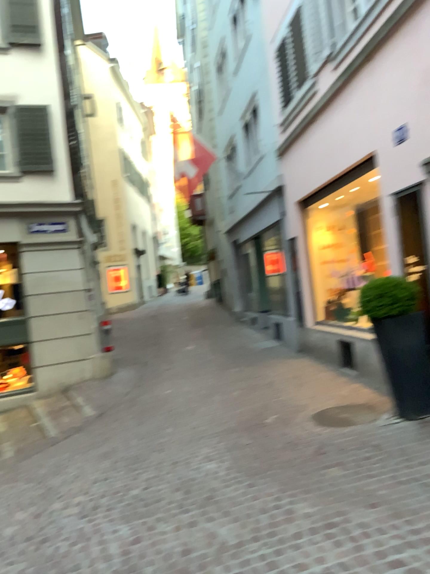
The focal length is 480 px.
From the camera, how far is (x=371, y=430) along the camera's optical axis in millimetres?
4387

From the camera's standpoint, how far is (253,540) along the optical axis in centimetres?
288

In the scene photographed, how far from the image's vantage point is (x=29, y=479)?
15.9 feet

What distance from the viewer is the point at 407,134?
4238 millimetres

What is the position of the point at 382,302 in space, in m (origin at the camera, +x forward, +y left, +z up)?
(4.52, -1.59, -0.21)

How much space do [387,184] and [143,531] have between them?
142 inches

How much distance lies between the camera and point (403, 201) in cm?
454

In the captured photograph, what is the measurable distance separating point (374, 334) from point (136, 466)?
260 cm

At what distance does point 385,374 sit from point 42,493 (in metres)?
3.40

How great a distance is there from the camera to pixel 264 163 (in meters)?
4.18

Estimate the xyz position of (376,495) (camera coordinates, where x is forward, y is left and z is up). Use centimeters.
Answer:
(314, -106, -140)

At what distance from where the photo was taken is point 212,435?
4953mm

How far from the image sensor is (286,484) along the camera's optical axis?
354cm

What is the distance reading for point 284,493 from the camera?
3398mm

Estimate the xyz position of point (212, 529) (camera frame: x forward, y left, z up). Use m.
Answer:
(3.11, 0.01, -1.61)
